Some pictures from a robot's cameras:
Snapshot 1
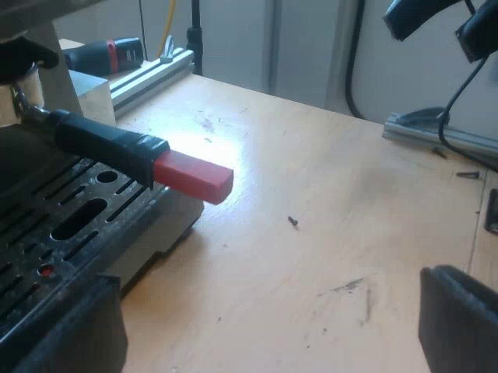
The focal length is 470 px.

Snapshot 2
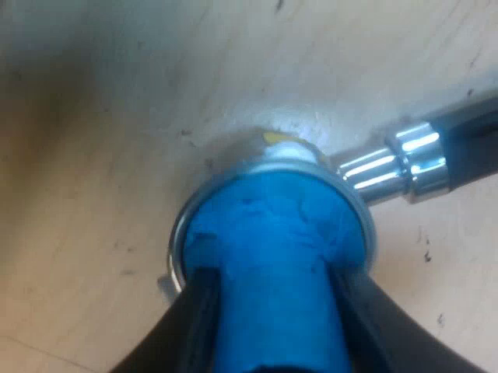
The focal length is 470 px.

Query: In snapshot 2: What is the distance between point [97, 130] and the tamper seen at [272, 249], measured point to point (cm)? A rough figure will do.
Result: Looks like 9 centimetres.
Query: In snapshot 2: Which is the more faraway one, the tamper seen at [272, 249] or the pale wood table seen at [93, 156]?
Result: I think the pale wood table.
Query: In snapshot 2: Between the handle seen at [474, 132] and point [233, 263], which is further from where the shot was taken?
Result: Looks like the handle seen at [474, 132].
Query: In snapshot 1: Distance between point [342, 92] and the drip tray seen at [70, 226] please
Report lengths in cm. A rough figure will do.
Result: Estimated: 110 centimetres.
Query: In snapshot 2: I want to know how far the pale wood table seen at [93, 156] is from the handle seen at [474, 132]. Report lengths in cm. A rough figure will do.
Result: Looks like 13 centimetres.
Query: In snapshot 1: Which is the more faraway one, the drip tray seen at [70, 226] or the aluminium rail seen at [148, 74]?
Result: It's the aluminium rail.
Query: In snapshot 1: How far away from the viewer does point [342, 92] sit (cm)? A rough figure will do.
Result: Around 136 centimetres.
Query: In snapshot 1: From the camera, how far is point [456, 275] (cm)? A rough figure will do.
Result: The camera is 11 centimetres from point [456, 275].
